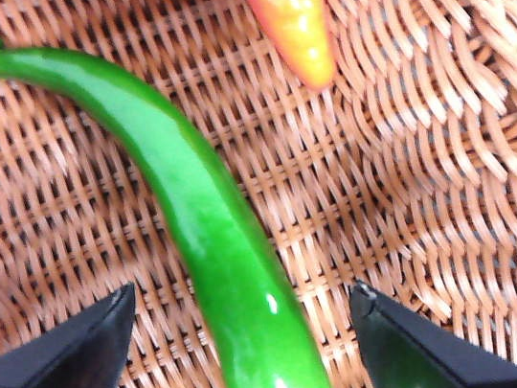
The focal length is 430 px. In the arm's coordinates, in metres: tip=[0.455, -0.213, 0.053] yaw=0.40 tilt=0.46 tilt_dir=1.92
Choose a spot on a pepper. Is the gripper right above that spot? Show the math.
Pepper: pixel (277, 380)
Spot straight below the gripper: (244, 296)
Offset right in the image ≈ 0.009 m
Offset up in the image ≈ -0.022 m
Image right, in the arm's axes = (cos(yaw), sin(yaw)) = (cos(0.40), sin(0.40)) = (0.921, 0.389)
Image up, in the arm's axes = (-sin(yaw), cos(yaw)) = (-0.389, 0.921)
Move = offset right × image right + offset up × image up = 0.009 × (0.921, 0.389) + (-0.022) × (-0.389, 0.921) = (0.017, -0.017) m
New position = tip + move = (0.455, -0.213) + (0.017, -0.017) = (0.472, -0.230) m
Distance to move = √(0.017² + (-0.017)²) = 0.024 m
Lined up (within 0.02 m)? 0.024 ≥ 0.02, so no
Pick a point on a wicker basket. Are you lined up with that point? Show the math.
Wicker basket: pixel (393, 178)
Spot straight below the gripper: (244, 296)
Offset right in the image ≈ 0.053 m
Offset up in the image ≈ 0.038 m
Image right, in the arm's axes = (cos(yaw), sin(yaw)) = (cos(0.40), sin(0.40)) = (0.921, 0.389)
Image up, in the arm's axes = (-sin(yaw), cos(yaw)) = (-0.389, 0.921)
Move = offset right × image right + offset up × image up = 0.053 × (0.921, 0.389) + 0.038 × (-0.389, 0.921) = (0.034, 0.056) m
New position = tip + move = (0.455, -0.213) + (0.034, 0.056) = (0.489, -0.157) m
Distance to move = √(0.034² + 0.056²) = 0.066 m
Lined up (within 0.02 m)? 0.066 ≥ 0.02, so no
